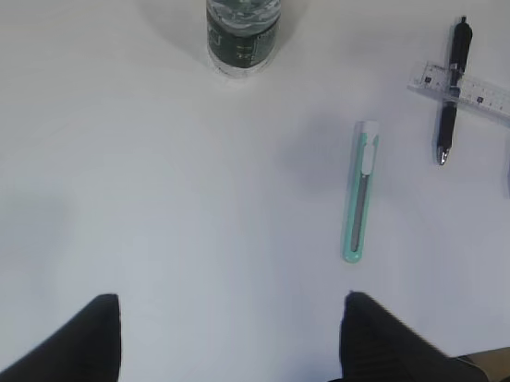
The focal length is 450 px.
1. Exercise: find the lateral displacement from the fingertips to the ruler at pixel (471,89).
right 228 millimetres
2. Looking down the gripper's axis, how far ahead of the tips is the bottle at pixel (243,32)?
270 millimetres
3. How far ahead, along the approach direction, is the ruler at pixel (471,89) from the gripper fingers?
337 millimetres
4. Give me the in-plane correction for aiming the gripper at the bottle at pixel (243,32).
right 12 millimetres; up 72 millimetres
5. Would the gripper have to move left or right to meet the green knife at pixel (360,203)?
right
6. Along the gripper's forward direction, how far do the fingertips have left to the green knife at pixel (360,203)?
275 millimetres
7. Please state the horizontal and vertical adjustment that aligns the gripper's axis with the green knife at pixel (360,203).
right 118 millimetres; down 69 millimetres
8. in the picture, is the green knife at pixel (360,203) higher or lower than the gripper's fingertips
higher
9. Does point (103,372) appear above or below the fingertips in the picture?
below
